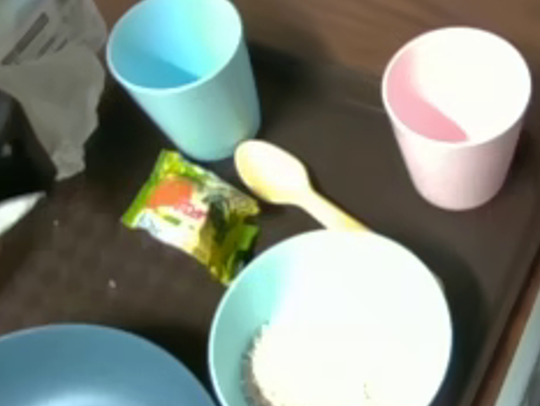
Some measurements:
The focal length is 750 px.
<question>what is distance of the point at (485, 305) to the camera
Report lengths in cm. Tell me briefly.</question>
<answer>The point at (485, 305) sits about 40.3cm away.</answer>
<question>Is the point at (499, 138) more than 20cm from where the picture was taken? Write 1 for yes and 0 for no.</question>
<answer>1</answer>
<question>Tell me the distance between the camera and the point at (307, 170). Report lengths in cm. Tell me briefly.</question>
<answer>That's 47.8cm.</answer>
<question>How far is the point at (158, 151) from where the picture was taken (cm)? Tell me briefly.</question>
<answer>The point at (158, 151) sits about 51.4cm away.</answer>
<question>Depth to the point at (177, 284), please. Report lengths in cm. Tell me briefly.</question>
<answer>45.9cm from the camera.</answer>
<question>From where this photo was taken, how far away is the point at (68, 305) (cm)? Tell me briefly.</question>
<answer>Around 47.0cm.</answer>
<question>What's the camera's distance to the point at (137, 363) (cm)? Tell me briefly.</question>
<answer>That's 39.9cm.</answer>
